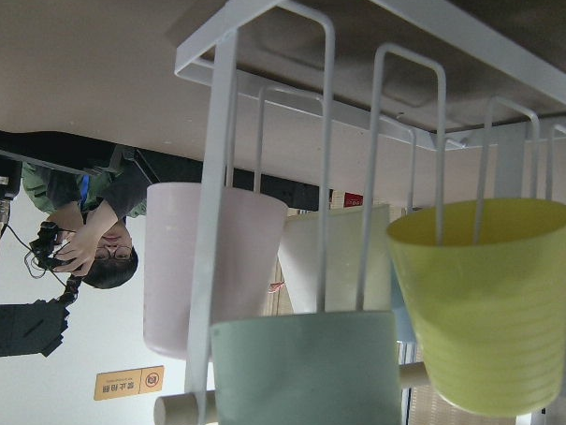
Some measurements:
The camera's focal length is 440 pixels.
Quick one: depth of the spot at pixel column 483, row 339? No need to be exact. Tell me briefly.
Answer:
About 171 mm.
Quick one: depth of the spot at pixel column 430, row 169? No need to be exact. Tell me briefly.
Answer:
About 518 mm.
Quick one: depth of the spot at pixel column 424, row 25? No need to be exact. Tell me briefly.
Answer:
About 156 mm.
Quick one: depth of the spot at pixel column 184, row 244? No need to be exact. Tell me briefly.
Answer:
About 201 mm.
Quick one: depth of the spot at pixel column 483, row 34? No need to be exact. Tell me briefly.
Answer:
About 173 mm.
Quick one: depth of the spot at pixel column 385, row 159? No need to be exact. Tell me briefly.
Answer:
About 485 mm.
What is the Euclidean distance between the spot at pixel column 424, row 25 and the spot at pixel column 483, row 339? No need to be exact. Tell me briefly.
Answer:
Looks like 121 mm.
Could you estimate how far the spot at pixel column 9, row 3 is from the camera? No need to be exact. Tell me briefly.
Answer:
Maybe 199 mm.
